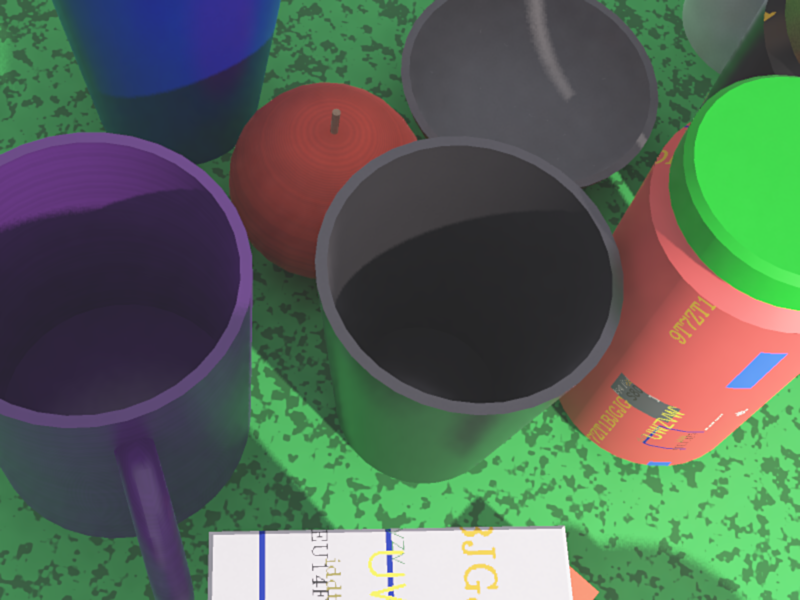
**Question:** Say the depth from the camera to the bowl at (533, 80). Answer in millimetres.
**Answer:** 446

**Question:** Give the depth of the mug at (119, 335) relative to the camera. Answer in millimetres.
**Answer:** 381

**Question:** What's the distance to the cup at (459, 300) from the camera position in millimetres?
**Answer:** 378

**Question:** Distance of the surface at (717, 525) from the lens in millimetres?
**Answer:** 381

